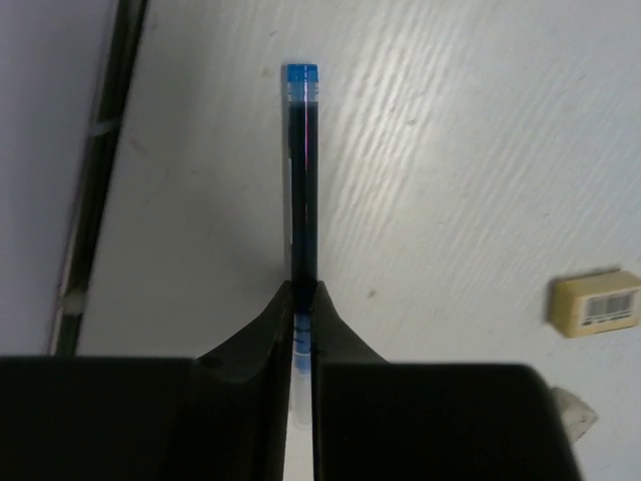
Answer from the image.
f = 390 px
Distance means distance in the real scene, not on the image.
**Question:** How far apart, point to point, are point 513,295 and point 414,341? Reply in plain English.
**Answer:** I get 4.6 cm.

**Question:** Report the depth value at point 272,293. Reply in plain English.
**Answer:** Point 272,293 sits about 15.0 cm away.

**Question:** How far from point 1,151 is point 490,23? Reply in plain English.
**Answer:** Approximately 15.8 cm.

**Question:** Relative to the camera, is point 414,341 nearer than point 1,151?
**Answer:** Nope

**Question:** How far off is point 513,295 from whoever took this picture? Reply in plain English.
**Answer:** 16.5 cm, roughly.

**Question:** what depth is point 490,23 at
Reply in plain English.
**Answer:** Estimated at 12.3 cm.

